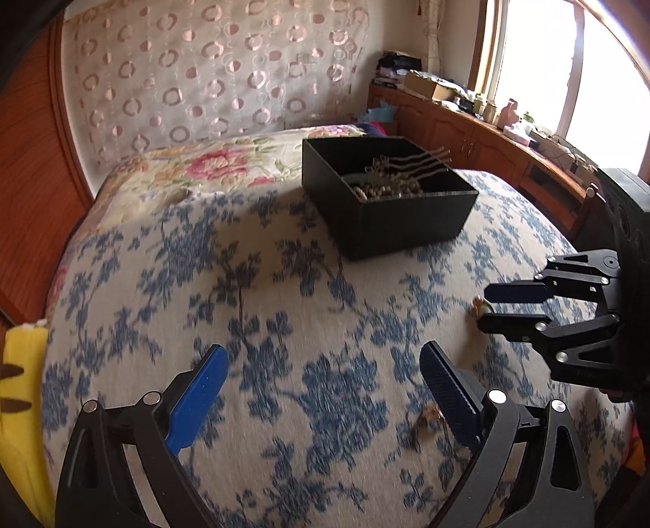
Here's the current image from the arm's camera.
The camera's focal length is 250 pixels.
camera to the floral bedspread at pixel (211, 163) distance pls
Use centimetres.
around 90.3 centimetres
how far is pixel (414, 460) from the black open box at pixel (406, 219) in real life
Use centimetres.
around 16.1 centimetres
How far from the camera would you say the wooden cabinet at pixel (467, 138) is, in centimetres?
around 112.6 centimetres
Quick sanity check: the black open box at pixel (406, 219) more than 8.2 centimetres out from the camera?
yes
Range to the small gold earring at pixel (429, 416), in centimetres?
around 11.9 centimetres
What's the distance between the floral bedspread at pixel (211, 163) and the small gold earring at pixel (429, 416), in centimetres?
around 110.4 centimetres
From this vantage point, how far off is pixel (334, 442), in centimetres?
around 11.1 centimetres
